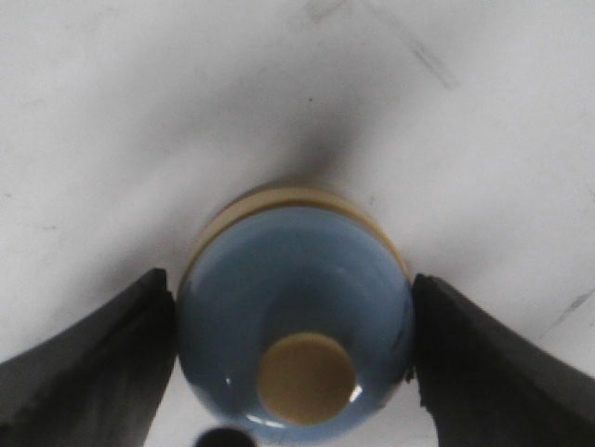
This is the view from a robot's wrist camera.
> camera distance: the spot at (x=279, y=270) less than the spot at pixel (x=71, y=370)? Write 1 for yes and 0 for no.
0
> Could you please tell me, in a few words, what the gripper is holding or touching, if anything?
A round blue-grey object with a tan rim
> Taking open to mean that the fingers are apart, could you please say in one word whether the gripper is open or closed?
Open
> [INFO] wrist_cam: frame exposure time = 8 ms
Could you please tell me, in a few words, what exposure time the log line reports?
8 ms
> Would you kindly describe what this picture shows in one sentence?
Two dark gripper fingers sit on either side of a round, shiny blue-grey object with a tan rim and a smaller tan circle, against a pale, marked surface.
